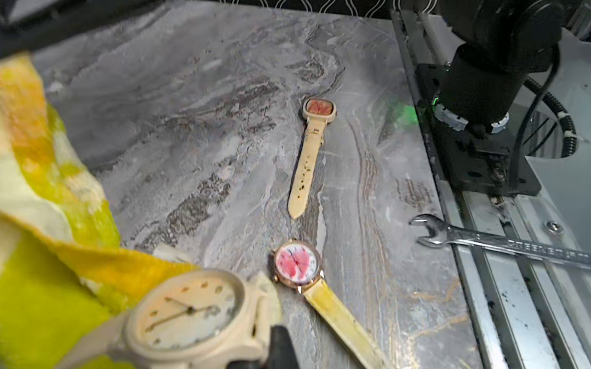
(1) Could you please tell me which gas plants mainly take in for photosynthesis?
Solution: Carbon dioxide
(2) So how far away from us is the wrench located at <549, 250> in this picture? Measure in cm. Reply in plain English.
Solution: Maybe 26.1 cm.
(3) Of pixel <80, 86> and the yellow cloth located at <29, 195>, which has the smaller depth? Reply in plain English.
Solution: Pretty sure it's the yellow cloth located at <29, 195>.
(4) Identify whichever of the pink-dial watch located at <296, 264> and the square red-dial watch located at <319, 108> lies farther from the camera. Reply in plain English.
Solution: The square red-dial watch.
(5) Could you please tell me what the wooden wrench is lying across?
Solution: The wrench is actually metal, and it lies across the metal rails on the right.
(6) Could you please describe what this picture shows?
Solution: Several watches lie on or near a grey marble-patterned surface, with a yellow-and-white cloth on the left and a metal wrench and black machinery on the right.
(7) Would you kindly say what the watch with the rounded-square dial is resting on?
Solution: It is resting on the marble-patterned surface.
